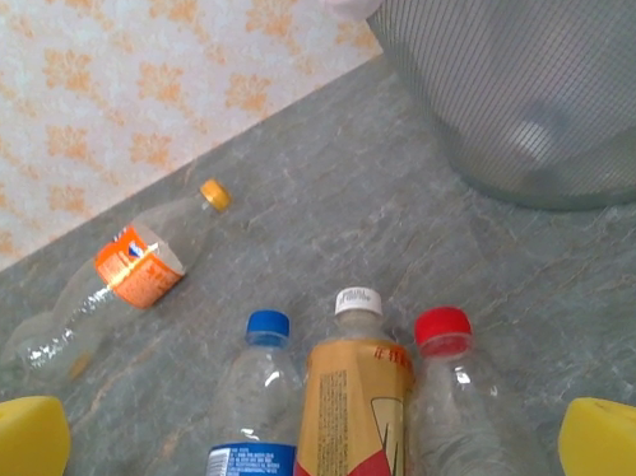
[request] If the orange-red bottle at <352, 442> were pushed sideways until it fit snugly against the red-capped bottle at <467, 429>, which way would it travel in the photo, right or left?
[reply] right
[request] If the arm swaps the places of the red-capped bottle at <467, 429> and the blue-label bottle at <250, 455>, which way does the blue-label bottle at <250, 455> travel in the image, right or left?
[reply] right
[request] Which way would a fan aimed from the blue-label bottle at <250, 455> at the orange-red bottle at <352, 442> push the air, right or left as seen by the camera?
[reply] right
